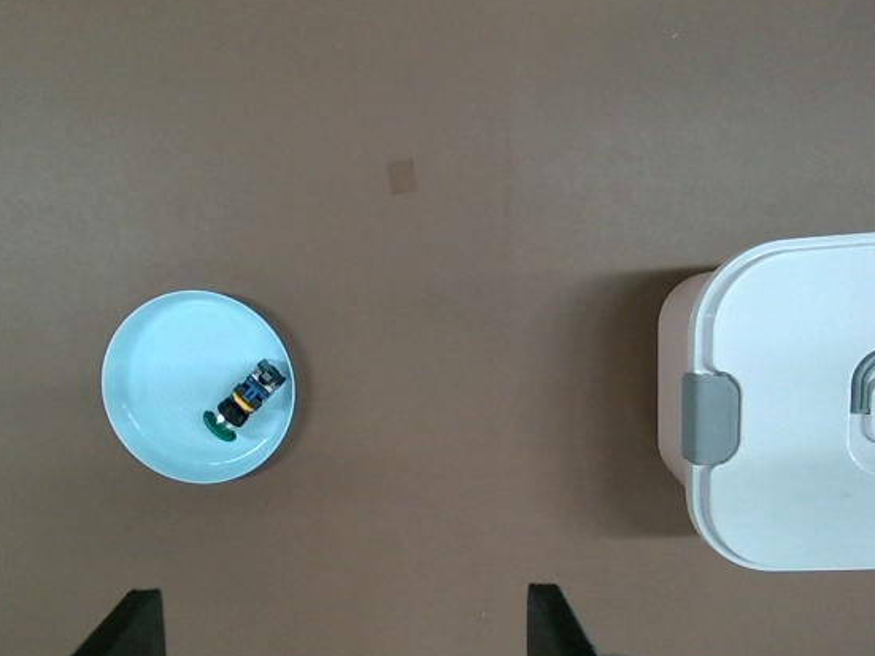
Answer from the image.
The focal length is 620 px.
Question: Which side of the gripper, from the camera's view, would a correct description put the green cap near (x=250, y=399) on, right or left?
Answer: Left.

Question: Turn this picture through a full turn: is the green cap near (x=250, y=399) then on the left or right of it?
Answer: Left.

